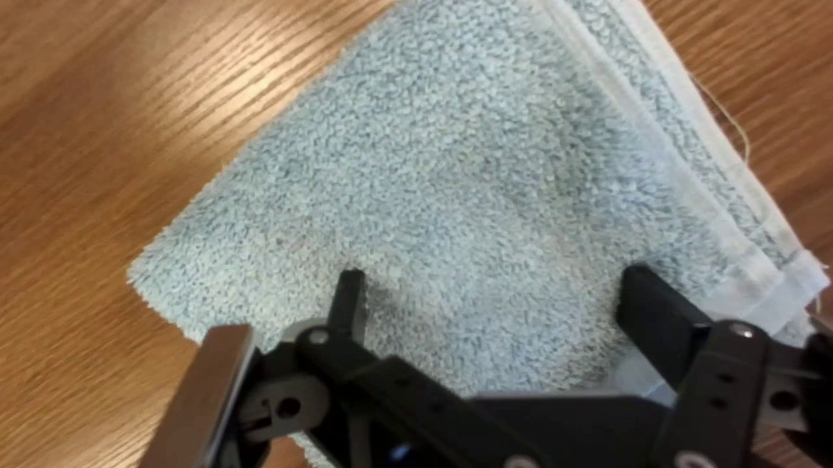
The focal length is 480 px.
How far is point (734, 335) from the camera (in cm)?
11.4
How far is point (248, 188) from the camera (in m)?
0.172
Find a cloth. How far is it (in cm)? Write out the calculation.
Pixel: (496, 161)
Edges: (195, 197), (769, 197)
Apparent size = 769 - 195 = 574 px
Real size ~ 19.9 cm
Depth = focal length * real size / apparent size = 480 * 19.9 / 574 = 16.6 cm
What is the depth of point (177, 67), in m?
0.168
